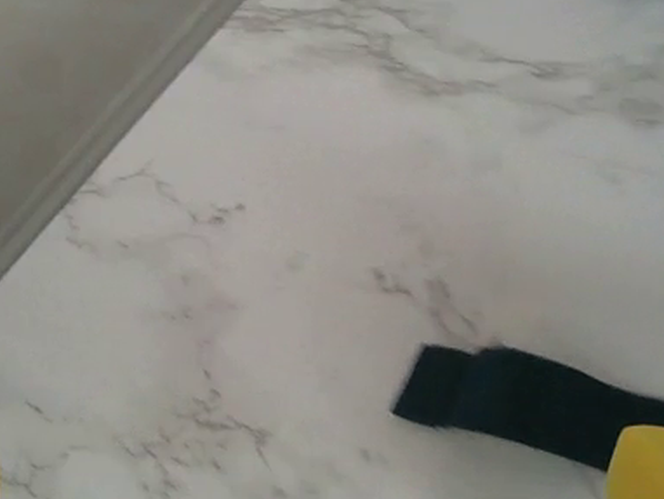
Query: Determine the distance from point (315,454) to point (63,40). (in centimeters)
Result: 24.5 cm
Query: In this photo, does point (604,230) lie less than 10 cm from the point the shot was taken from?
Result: No
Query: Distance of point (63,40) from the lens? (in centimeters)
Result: 33.7 cm
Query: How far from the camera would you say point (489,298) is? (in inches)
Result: 9.2 in
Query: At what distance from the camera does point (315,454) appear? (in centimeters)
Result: 22.2 cm
